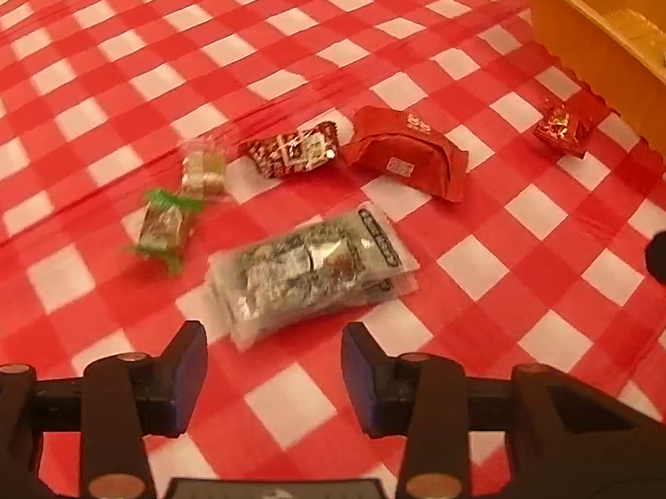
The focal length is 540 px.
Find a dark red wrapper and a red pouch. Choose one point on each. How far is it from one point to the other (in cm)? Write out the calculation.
Dark red wrapper: pixel (294, 149), depth ≈ 27.9 cm
Red pouch: pixel (403, 156), depth ≈ 27.0 cm
Offset in the image plane ≈ 5.6 cm
Depth offset = 27.9 − 27.0 = 0.9 cm
Straight-line distance = √(offset in the image plane² + depth offset²) = √(5.6² + 0.9²) = 5.7 cm
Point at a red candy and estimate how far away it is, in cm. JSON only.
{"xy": [566, 128], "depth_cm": 28.4}
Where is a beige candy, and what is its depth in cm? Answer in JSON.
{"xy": [202, 170], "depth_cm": 27.4}
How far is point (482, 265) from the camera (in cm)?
25.0
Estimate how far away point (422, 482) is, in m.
0.061
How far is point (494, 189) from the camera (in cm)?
27.9
